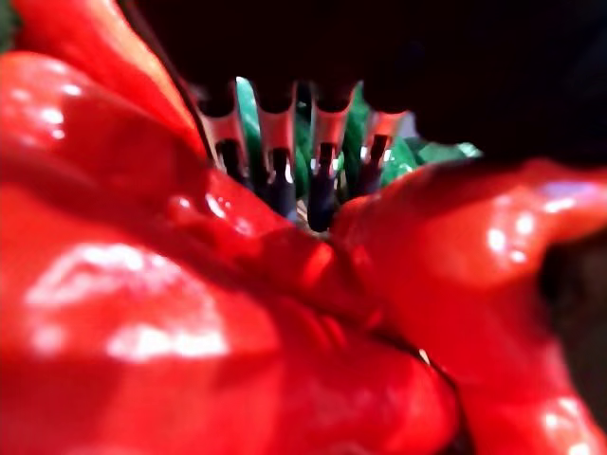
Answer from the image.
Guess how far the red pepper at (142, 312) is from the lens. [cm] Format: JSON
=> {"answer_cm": 4.5}
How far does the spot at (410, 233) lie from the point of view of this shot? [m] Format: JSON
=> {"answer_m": 0.063}
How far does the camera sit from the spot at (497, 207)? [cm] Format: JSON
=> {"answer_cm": 5.5}
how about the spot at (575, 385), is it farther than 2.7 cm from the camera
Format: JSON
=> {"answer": true}
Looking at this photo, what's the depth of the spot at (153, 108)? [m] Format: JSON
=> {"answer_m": 0.073}
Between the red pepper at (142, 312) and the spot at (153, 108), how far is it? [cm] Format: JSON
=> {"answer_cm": 5.4}
